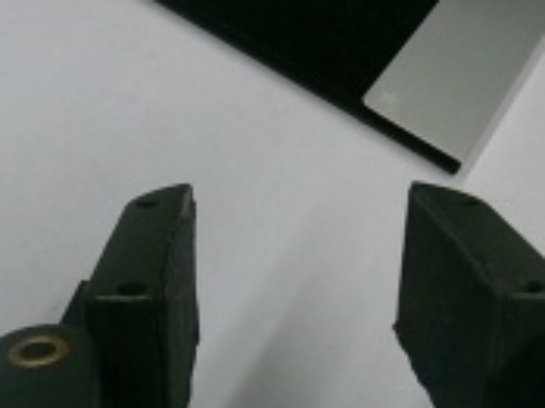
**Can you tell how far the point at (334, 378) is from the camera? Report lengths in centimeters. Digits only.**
13.6

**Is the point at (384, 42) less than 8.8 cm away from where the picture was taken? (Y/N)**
N

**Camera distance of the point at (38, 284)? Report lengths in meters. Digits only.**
0.138

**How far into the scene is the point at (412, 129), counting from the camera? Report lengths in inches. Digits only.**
7.0

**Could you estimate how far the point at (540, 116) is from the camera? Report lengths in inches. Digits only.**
7.4

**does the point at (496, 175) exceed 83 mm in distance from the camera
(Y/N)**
Y

